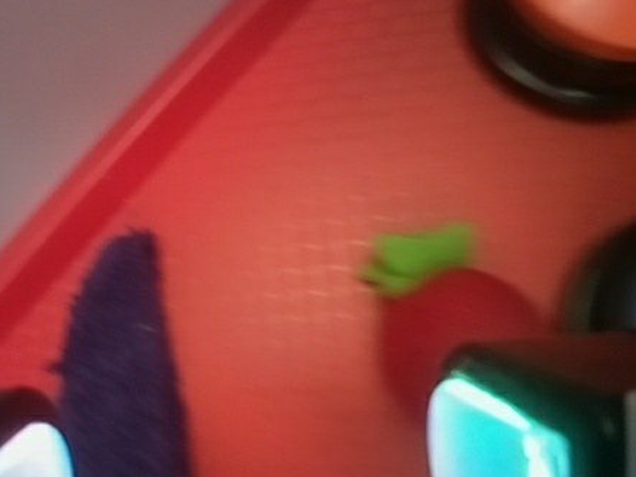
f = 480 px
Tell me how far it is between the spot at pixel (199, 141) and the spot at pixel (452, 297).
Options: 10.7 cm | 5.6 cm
10.7 cm
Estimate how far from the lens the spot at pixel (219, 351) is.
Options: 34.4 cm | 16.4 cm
16.4 cm
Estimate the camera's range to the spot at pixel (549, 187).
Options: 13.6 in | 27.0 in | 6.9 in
6.9 in
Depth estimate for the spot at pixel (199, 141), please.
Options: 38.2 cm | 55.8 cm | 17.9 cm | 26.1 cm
17.9 cm
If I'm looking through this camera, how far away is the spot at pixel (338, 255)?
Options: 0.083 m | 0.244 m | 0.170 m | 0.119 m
0.170 m
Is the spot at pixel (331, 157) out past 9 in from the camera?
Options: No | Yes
No
